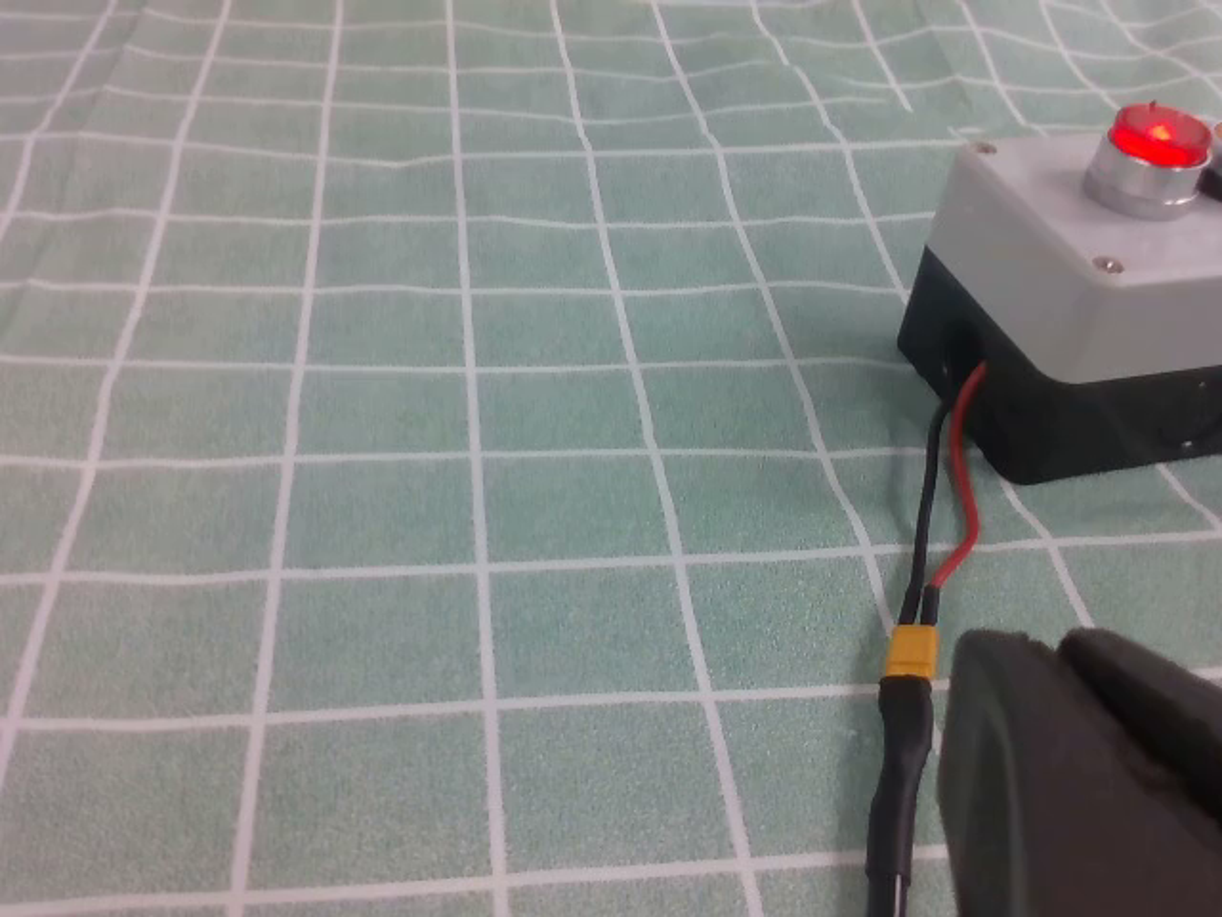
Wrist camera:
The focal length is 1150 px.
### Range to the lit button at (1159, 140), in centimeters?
28.8 cm

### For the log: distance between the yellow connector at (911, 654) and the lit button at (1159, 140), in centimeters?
14.3 cm

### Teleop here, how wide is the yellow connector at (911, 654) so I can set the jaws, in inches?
0.4 in

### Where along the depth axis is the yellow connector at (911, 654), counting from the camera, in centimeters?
26.0 cm

